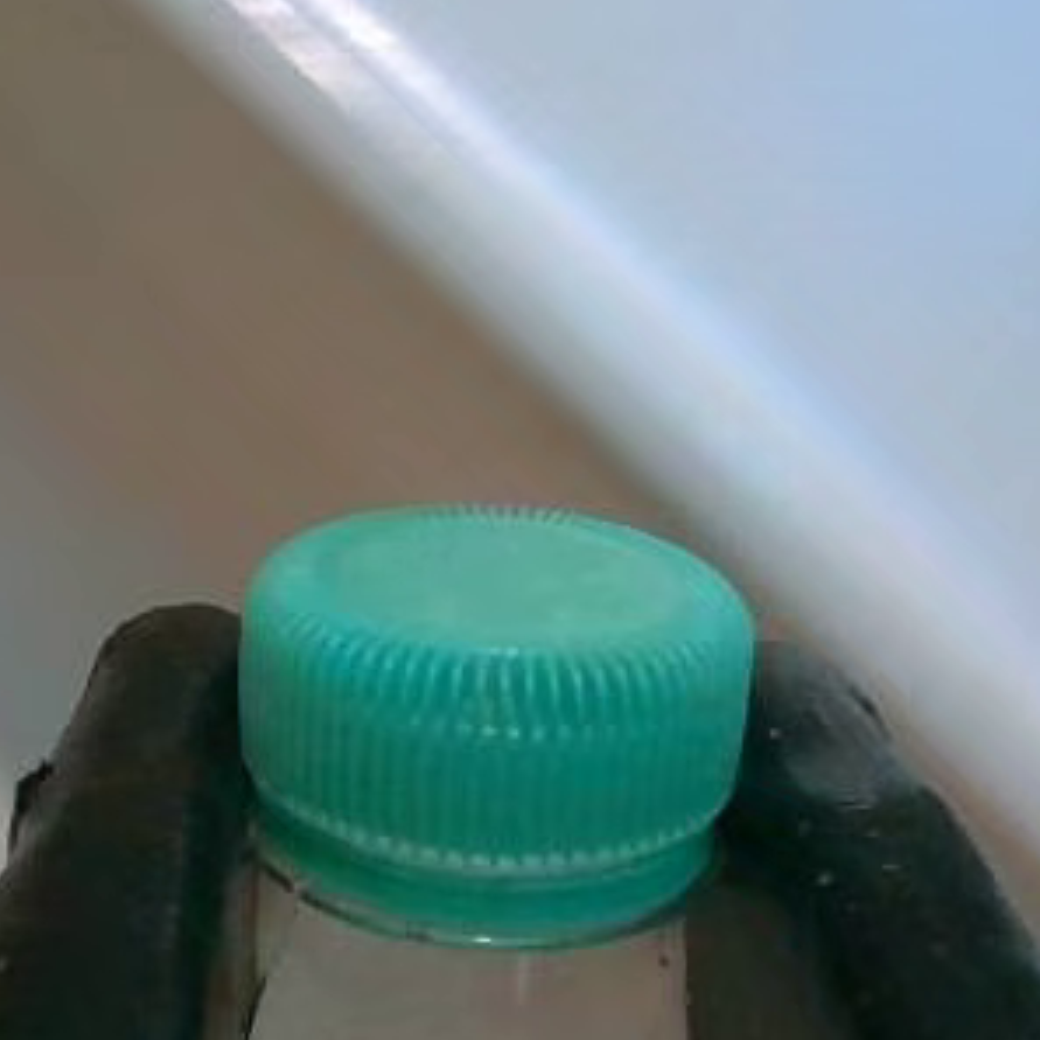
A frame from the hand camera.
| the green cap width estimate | 3cm |
